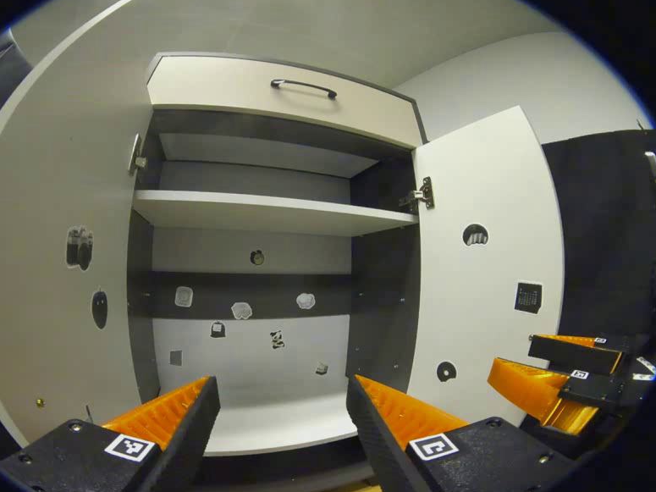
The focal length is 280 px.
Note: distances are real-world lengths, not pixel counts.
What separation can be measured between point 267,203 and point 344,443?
2.047ft

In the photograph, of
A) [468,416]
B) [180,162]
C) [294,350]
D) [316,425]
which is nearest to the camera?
[468,416]

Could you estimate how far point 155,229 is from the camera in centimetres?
51.5

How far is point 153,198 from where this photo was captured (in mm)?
307

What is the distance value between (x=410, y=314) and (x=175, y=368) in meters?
0.542

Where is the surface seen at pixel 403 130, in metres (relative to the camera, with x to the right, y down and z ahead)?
(0.162, -0.267, 0.497)

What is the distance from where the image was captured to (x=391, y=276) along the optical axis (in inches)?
21.99

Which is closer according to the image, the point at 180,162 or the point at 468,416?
the point at 468,416

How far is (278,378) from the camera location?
24.03 inches

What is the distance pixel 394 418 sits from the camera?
0.305ft

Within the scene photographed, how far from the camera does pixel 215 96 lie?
324 mm

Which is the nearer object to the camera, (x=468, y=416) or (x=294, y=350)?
(x=468, y=416)

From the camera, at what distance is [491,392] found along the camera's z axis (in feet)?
0.930

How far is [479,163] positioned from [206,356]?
0.699m

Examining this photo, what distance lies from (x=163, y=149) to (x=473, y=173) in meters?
0.601

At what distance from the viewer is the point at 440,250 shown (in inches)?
17.01

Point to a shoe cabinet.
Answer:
(267, 232)

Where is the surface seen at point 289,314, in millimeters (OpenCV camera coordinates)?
(-91, 192, 641)
